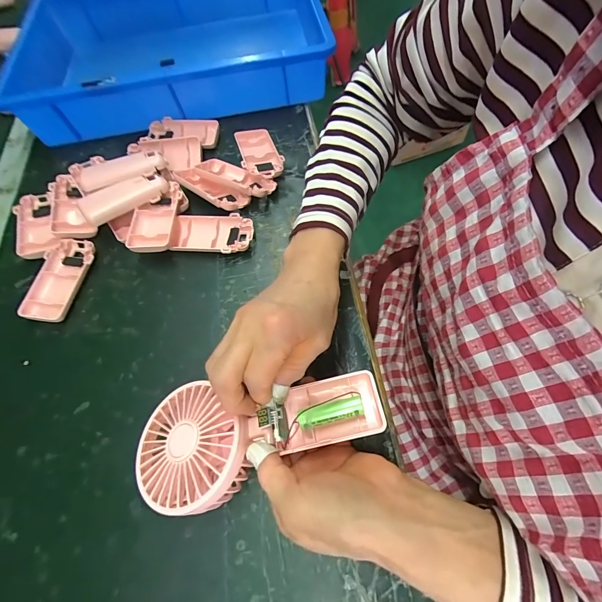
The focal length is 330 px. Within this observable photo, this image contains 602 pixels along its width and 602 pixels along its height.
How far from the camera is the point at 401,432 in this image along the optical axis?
13.60 inches

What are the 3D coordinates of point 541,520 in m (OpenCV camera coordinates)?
(0.130, 0.118, 0.180)

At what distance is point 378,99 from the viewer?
0.938 feet

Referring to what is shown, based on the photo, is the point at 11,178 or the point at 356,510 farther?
the point at 11,178

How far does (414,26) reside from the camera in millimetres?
245

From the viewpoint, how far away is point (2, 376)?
1.099 ft

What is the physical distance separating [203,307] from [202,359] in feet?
0.185

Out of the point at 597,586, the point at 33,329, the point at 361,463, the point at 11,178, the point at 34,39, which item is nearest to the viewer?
the point at 597,586

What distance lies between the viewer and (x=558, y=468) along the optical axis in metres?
0.173

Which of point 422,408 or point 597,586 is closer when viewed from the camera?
point 597,586

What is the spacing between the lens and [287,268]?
0.267m

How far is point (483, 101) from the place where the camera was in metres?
0.204

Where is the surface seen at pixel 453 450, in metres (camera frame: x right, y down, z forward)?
(0.152, 0.147, 0.330)

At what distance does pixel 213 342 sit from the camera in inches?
13.26

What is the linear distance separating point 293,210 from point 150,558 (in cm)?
34.8

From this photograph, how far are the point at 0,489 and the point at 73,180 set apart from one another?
1.061ft

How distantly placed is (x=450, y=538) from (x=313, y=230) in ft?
0.721

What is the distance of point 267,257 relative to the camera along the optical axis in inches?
14.75

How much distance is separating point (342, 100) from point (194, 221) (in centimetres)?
21.0

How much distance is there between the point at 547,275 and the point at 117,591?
0.355 metres

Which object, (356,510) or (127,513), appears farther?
(127,513)

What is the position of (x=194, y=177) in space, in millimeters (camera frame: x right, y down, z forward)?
(-131, -154, 413)

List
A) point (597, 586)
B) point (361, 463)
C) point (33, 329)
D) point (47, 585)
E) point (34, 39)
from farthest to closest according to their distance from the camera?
point (34, 39) > point (33, 329) > point (47, 585) > point (361, 463) > point (597, 586)
